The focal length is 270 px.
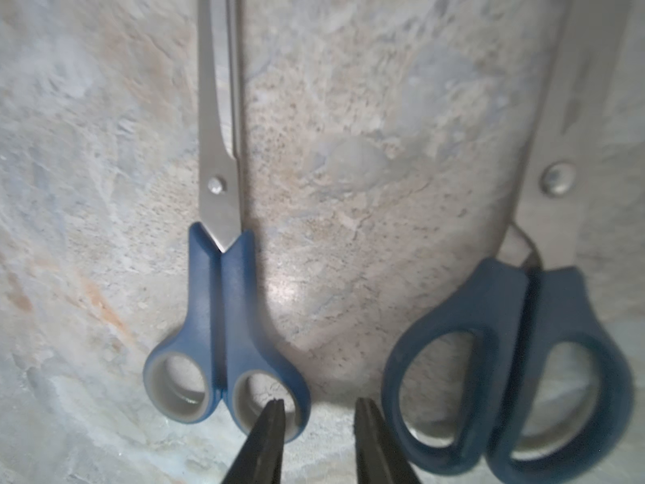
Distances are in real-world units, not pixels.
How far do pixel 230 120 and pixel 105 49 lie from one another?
1.62 inches

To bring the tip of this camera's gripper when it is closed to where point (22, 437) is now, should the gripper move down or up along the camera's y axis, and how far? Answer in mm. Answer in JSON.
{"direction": "down", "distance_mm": 45}

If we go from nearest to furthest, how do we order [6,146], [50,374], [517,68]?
[517,68] → [6,146] → [50,374]

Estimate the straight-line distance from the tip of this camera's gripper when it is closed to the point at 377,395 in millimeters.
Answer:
20

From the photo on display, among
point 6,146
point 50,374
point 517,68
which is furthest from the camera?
point 50,374

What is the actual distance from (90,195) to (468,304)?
126mm

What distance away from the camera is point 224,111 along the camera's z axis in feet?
0.254

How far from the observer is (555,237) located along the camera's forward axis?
0.070 m

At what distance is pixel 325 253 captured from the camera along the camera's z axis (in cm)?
8.5

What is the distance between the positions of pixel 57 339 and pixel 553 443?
0.199 metres

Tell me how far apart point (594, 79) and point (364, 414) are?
99 mm

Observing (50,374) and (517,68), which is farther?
(50,374)

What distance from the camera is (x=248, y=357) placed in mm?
92

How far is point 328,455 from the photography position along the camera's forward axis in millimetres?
109

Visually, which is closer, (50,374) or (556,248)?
(556,248)

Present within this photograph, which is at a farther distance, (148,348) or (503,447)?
(148,348)

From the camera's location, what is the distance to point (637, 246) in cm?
7.1

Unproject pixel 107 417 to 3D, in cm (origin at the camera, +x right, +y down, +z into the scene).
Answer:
(-10.3, 7.8, 12.6)

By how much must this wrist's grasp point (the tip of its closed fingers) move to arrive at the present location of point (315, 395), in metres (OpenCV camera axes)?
(-0.003, 0.001, 0.008)

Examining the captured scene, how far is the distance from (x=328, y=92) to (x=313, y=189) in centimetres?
2.4

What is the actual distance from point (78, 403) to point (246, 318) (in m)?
0.110

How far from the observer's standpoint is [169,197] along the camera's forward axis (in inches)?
3.50

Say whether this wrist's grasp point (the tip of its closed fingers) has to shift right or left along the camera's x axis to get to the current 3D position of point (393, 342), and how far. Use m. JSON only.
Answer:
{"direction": "right", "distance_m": 0.024}

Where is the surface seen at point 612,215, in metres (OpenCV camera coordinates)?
(0.074, -0.006, 0.070)

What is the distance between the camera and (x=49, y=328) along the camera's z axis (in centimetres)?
11.5

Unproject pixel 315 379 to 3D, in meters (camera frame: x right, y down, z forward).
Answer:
(-0.003, 0.048, 0.100)

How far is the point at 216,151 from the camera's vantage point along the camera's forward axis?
0.262 feet
